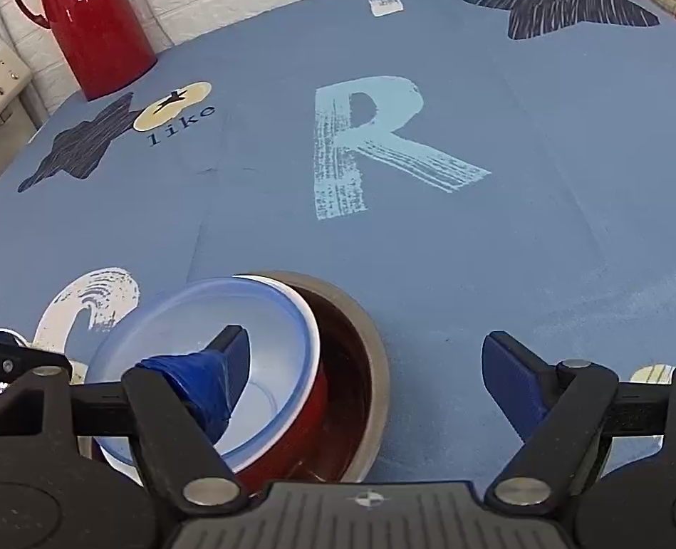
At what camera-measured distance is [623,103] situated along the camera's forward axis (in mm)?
332

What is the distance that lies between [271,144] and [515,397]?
14.77 inches

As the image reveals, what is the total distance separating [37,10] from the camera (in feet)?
2.46

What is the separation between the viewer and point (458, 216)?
31.2 centimetres

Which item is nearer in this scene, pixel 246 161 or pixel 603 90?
pixel 603 90

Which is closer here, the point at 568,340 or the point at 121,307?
the point at 568,340

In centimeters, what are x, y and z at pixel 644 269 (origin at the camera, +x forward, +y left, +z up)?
(23.9, -15.5, -0.1)

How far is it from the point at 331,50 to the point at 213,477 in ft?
1.88

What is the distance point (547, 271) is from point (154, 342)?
0.647ft

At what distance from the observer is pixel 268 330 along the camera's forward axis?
23.5 cm

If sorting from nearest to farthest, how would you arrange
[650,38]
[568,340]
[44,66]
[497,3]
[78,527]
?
1. [78,527]
2. [568,340]
3. [650,38]
4. [497,3]
5. [44,66]

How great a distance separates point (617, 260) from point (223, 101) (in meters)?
0.45

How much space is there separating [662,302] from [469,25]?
395 millimetres

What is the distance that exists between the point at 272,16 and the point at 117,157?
0.37 meters

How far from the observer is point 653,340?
213 mm

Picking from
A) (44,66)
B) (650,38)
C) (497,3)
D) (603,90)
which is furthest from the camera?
(44,66)

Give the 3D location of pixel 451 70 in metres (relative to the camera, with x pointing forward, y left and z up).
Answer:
(0.443, -0.101, 0.181)

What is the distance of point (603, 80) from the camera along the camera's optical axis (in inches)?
14.16

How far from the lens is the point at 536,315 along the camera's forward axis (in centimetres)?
24.7

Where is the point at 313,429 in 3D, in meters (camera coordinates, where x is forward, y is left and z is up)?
(0.199, 0.010, -0.060)

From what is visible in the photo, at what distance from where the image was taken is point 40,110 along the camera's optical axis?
2.956 ft

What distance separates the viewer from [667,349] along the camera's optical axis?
207 mm

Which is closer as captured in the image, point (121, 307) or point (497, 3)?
point (121, 307)
